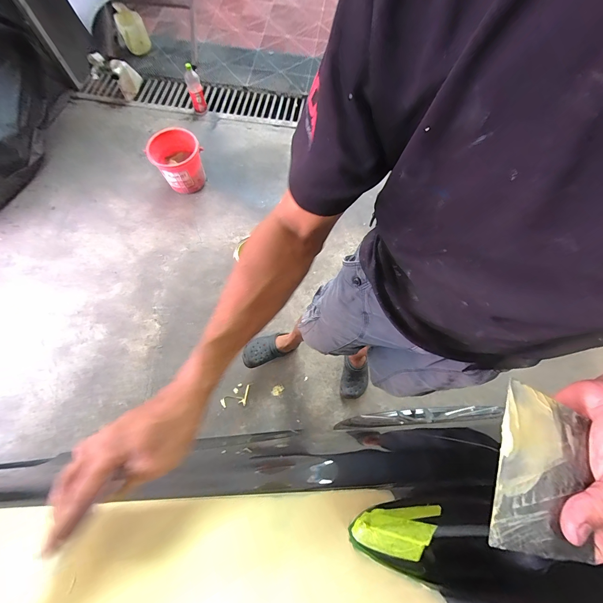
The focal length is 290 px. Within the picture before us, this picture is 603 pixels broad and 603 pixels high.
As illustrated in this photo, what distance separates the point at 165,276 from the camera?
56.08 inches

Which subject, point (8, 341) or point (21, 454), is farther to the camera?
point (8, 341)

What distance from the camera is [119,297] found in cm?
139.1

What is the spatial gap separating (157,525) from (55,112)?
237.2 cm

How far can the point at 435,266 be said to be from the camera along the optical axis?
33.3cm

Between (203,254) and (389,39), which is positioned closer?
(389,39)

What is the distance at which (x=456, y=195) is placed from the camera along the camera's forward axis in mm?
238

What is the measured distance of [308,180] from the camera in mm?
287

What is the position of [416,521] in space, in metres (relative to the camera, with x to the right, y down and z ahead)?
(0.115, 0.220, 0.293)

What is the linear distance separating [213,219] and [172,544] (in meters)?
1.465

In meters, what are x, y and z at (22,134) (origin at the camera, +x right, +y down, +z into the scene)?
(-1.458, -0.874, 1.530)

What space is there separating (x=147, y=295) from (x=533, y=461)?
1.489m

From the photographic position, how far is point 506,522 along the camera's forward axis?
21.6 centimetres

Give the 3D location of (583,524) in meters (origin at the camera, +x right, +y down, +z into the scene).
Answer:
(0.203, 0.160, 0.210)

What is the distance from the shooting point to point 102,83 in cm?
200.0

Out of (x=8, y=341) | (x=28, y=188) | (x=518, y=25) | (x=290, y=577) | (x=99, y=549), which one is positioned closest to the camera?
(x=518, y=25)

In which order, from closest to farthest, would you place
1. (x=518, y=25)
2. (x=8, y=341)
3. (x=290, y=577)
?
(x=518, y=25) → (x=290, y=577) → (x=8, y=341)

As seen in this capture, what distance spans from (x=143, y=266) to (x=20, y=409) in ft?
2.483

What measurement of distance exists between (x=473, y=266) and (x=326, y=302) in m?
0.421

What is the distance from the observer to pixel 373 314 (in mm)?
579

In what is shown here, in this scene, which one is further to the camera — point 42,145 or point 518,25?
point 42,145

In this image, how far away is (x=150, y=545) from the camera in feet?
0.986

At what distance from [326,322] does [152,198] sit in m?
1.378
